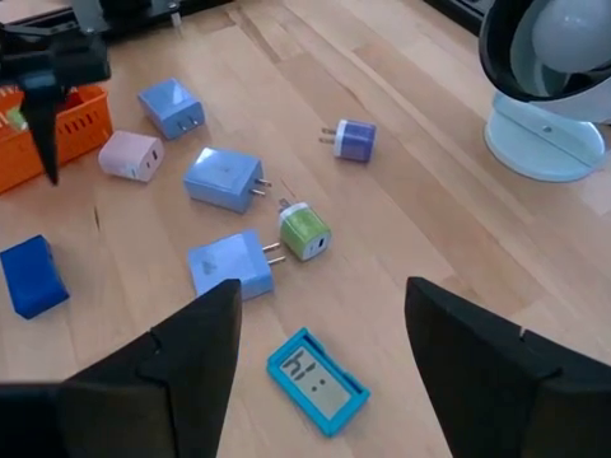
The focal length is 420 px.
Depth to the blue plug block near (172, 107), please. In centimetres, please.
41.1 cm
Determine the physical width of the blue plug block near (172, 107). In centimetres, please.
4.8 cm
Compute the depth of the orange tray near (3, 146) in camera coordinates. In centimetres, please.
35.2 cm
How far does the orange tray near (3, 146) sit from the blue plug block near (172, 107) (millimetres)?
151 mm
